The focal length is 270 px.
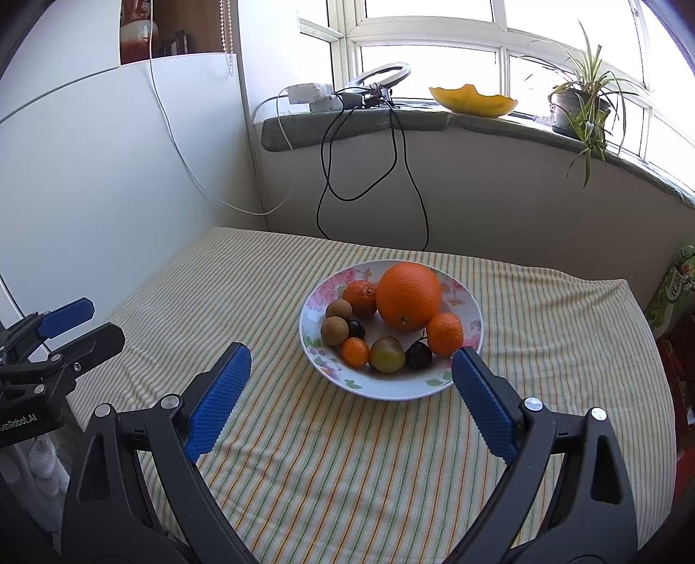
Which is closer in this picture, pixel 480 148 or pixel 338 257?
pixel 338 257

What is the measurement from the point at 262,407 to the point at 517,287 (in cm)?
32.3

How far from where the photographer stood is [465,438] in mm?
167

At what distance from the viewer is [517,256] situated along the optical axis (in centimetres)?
50.4

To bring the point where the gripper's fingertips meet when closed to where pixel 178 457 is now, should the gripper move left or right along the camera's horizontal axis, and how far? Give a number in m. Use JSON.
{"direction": "left", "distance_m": 0.042}

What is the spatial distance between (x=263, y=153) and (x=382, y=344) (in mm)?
544

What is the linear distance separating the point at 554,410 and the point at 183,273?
1.722 ft

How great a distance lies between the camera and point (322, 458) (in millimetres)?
167

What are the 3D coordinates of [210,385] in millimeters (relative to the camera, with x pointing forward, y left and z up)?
(74, 46, -37)

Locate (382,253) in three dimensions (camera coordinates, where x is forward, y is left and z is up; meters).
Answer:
(0.380, -0.047, 0.030)

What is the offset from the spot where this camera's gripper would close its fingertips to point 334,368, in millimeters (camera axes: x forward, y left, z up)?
(81, 13, -41)

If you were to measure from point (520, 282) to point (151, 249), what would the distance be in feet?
1.929

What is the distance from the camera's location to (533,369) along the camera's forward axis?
0.671 feet

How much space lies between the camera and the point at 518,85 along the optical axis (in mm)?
766

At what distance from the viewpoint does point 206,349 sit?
258 mm

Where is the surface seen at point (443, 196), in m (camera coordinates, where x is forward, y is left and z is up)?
(0.496, -0.188, 0.155)

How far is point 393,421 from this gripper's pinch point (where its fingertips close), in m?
0.106

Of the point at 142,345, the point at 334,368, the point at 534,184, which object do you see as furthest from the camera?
the point at 534,184

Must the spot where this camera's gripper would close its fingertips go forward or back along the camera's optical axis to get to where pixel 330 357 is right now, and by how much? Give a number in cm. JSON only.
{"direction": "forward", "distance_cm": 9.5}

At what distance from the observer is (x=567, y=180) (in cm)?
36.7

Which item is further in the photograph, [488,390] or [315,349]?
[315,349]

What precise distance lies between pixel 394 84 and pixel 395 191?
433 millimetres

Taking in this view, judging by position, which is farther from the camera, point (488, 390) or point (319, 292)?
point (319, 292)

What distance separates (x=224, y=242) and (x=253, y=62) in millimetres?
461

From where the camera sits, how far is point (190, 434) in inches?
2.18

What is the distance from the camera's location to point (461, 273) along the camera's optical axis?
0.332m

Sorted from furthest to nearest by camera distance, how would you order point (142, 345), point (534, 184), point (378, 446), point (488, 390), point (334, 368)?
point (534, 184), point (142, 345), point (334, 368), point (378, 446), point (488, 390)
